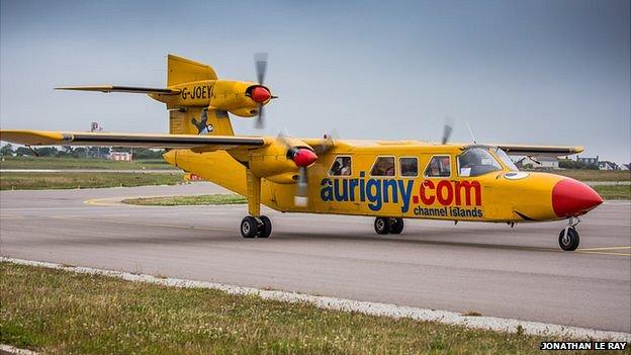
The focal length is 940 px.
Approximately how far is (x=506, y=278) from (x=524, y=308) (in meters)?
3.23

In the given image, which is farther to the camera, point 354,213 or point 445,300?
point 354,213

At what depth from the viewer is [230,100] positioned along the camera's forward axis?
85.7ft

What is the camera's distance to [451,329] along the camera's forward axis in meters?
10.8

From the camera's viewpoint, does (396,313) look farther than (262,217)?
No

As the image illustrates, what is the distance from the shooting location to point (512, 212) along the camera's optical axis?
21.2m

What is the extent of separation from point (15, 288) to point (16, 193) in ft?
137

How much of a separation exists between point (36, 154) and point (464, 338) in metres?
13.4

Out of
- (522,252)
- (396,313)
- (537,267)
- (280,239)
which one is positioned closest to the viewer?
(396,313)

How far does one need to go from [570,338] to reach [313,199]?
16019 mm

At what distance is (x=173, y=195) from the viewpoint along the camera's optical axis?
52.7 meters

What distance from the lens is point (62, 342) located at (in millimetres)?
9695

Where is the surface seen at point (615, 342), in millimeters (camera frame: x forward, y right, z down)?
(10055, 3204, 1761)

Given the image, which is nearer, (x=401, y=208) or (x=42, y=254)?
(x=42, y=254)

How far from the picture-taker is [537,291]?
1434cm

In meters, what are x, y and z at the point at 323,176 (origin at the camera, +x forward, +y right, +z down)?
(25.73, 0.21, -0.03)

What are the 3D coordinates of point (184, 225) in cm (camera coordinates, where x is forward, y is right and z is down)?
(3016, -420, 152)

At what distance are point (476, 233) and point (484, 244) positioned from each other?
4109 mm

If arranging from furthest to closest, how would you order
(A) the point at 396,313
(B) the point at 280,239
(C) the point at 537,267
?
(B) the point at 280,239
(C) the point at 537,267
(A) the point at 396,313

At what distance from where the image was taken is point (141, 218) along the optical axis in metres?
32.8

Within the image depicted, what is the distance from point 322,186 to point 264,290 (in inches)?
467

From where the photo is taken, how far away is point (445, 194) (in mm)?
22625

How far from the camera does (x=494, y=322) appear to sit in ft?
37.4
